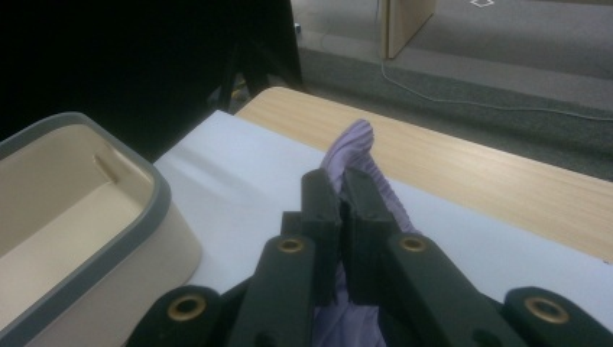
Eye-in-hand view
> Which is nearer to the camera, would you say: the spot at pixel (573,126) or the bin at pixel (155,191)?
Of the spot at pixel (573,126) and the bin at pixel (155,191), nearest the camera position is the bin at pixel (155,191).
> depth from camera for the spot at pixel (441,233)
The distance from the camera to the spot at pixel (441,233) is 24.8 cm.
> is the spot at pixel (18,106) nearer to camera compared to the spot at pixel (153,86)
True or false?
true
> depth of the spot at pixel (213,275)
The camera sees the spot at pixel (213,275) at a depth of 25.5 cm.
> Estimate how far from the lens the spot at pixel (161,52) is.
From the lens, the spot at pixel (161,52) is about 104.8 cm away.
